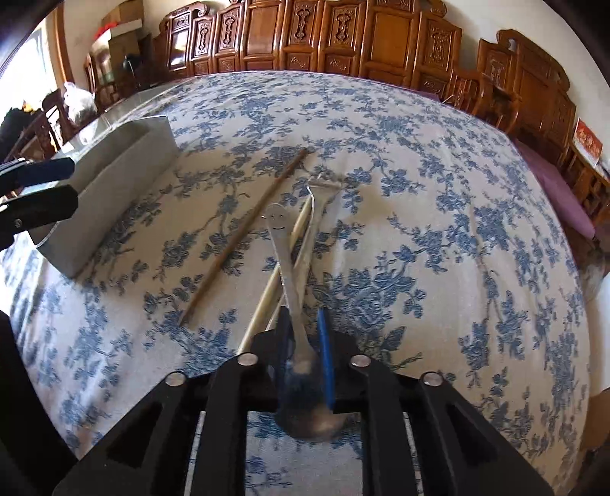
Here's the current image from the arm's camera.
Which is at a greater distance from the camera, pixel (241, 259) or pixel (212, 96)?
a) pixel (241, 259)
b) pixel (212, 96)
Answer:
b
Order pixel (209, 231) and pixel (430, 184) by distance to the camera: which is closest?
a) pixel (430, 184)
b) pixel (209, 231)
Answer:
b
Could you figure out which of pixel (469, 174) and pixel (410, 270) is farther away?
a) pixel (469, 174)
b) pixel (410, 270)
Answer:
a
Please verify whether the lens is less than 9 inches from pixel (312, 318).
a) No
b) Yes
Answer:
b
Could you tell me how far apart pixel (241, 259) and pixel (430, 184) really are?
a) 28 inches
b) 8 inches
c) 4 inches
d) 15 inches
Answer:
b
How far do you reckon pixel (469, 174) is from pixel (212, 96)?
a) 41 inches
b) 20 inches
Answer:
b
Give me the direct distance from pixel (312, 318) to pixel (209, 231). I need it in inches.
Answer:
4 inches
